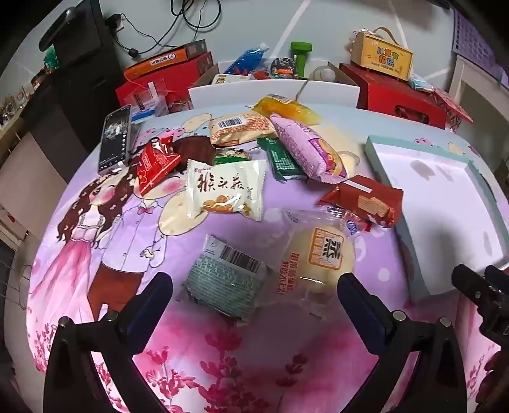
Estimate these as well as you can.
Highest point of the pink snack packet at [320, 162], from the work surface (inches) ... 2.4
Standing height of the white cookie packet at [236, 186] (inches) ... 1.3
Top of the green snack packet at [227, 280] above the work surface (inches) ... 1.0
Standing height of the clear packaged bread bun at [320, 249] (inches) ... 1.7
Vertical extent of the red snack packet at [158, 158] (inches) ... 1.6
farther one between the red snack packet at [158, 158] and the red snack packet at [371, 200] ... red snack packet at [158, 158]
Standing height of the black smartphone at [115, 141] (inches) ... 2.3
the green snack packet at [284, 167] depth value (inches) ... 8.2
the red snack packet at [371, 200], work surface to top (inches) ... 2.0
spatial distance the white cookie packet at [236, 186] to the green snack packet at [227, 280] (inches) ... 3.8
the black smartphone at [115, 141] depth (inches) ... 11.5
